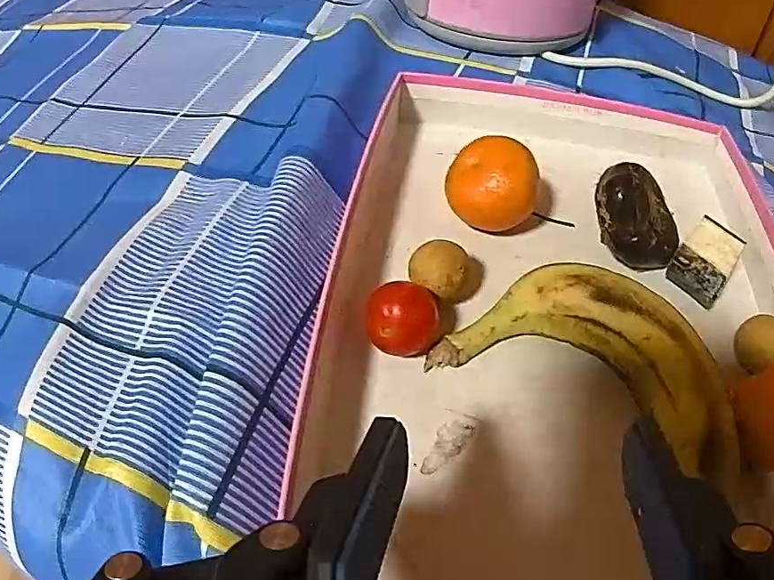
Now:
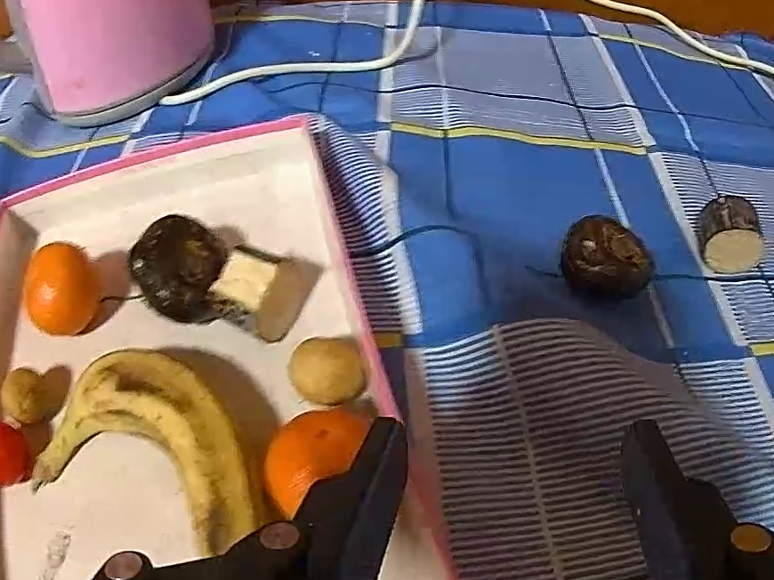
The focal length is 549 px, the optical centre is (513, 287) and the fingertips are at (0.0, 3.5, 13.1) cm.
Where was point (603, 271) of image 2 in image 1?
out of view
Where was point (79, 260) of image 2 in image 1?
[532, 166]
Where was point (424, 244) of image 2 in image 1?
out of view
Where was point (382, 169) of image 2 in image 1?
out of view
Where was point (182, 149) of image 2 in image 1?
[603, 107]
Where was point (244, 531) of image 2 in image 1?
[733, 454]
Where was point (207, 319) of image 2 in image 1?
[649, 267]
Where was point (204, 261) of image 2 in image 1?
[662, 216]
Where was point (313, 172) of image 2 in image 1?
[736, 178]
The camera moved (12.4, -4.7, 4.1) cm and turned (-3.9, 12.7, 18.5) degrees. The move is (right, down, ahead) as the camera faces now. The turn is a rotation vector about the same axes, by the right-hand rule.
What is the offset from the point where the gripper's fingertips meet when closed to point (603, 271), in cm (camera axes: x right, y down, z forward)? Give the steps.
Same point in image 1: out of view, so can't triangulate
Depth ≈ 24.3 cm
Right of the camera = (x - centre x) * depth / focal length = (603 - 513) * 24.3 / 549 = 4.0 cm
Down from the camera = (y - centre y) * depth / focal length = (271 - 287) * 24.3 / 549 = -0.7 cm
Offset = (right, down, depth) - fingertips = (4.0, -0.7, 24.3) - (0.0, 3.5, 13.1) = (4.0, -4.2, 11.2) cm
Between the fingers? no
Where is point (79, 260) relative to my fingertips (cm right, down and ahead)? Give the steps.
Same point in image 1: (532, 166)
Lens distortion: too large to triangulate
Depth ≈ 17.8 cm
Right of the camera ≈ -18.3 cm
Down from the camera ≈ -1.1 cm
Offset = (right, down, depth) - fingertips = (-18.3, -1.1, 17.8) - (0.0, 3.5, 13.1) = (-18.3, -4.6, 4.7) cm
Between the fingers? no
